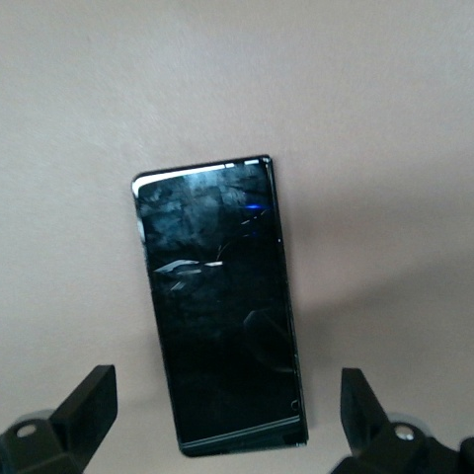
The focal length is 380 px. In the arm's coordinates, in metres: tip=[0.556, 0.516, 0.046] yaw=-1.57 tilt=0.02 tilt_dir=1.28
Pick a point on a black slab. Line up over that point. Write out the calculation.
Black slab: at (220, 300)
Where the gripper would land: (237, 344)
Error right in the image ≈ -0.008 m
Error up in the image ≈ 0.024 m
Image right, in the arm's axes = (cos(yaw), sin(yaw)) = (cos(-1.57), sin(-1.57)) = (0.001, -1.000)
Image up, in the arm's axes = (-sin(yaw), cos(yaw)) = (1.000, 0.001)
Move = error right × image right + error up × image up = -0.008 × (0.001, -1.000) + 0.024 × (1.000, 0.001) = (0.024, 0.008) m
Target = tip + move = (0.556, 0.516) + (0.024, 0.008) = (0.580, 0.524) m
Distance to move = √(0.024² + 0.008²) = 0.025 m
Lined up before moving (within 0.02 m)? 0.025 ≥ 0.02, so no
